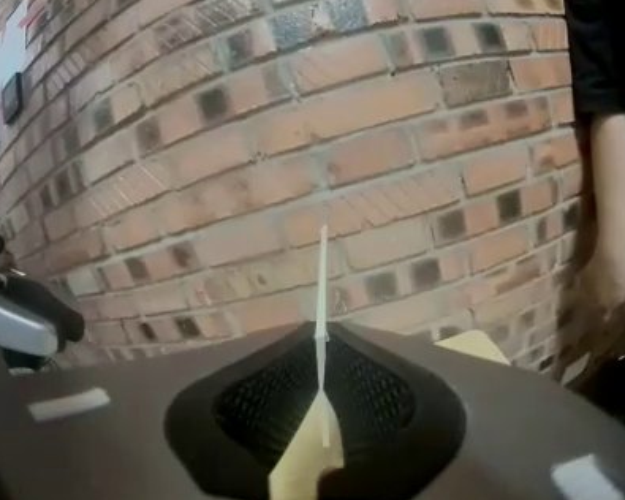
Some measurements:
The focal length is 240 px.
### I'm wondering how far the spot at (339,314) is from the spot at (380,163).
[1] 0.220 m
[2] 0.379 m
1

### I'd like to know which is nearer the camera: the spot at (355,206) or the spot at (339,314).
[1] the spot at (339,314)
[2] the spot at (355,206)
2

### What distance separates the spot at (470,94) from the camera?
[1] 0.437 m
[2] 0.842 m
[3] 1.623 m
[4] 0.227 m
4

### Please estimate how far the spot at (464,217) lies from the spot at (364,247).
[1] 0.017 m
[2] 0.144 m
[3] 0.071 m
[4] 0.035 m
2

